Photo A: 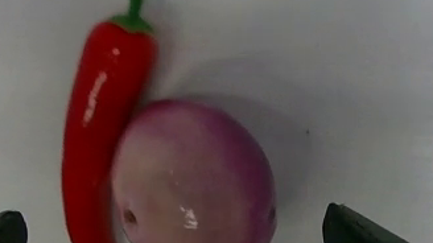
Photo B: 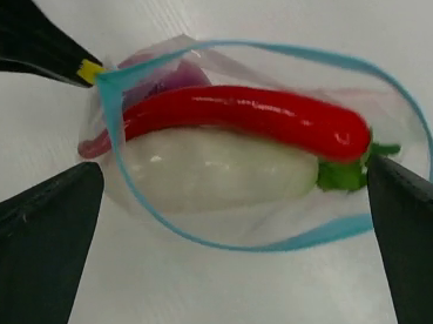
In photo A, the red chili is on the left.
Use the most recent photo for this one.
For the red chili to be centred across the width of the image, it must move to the left.
